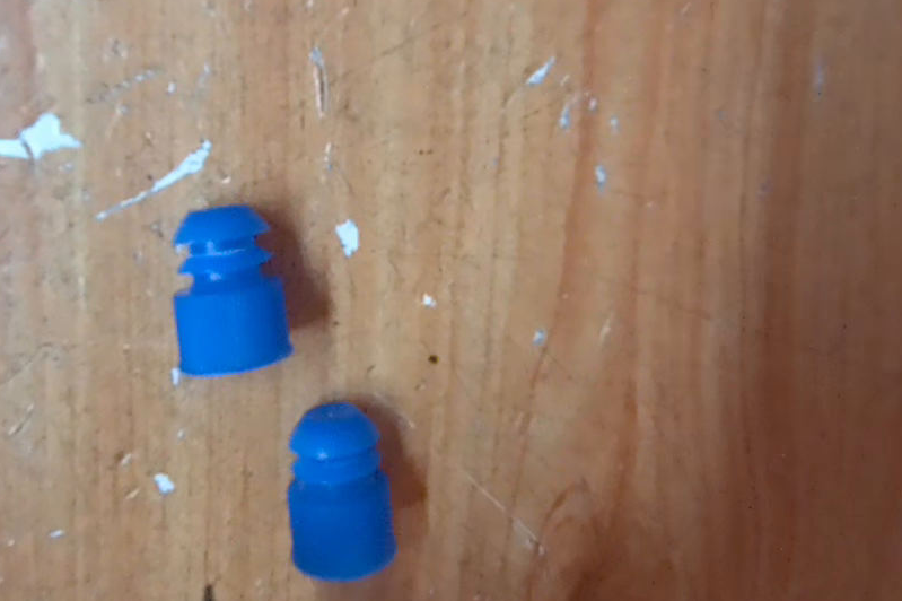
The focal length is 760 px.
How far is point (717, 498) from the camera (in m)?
0.133
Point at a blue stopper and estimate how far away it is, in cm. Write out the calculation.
Pixel: (342, 494)
Opposite edges: (286, 497), (389, 487)
Apparent span = √((389 − 286)² + (497 − 487)²) = 103 px
Real span ≈ 1.6 cm
Depth = focal length × real span ÷ apparent span = 760 × 1.6 ÷ 103 = 11.8 cm
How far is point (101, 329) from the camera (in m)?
0.118
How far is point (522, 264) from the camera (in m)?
0.122
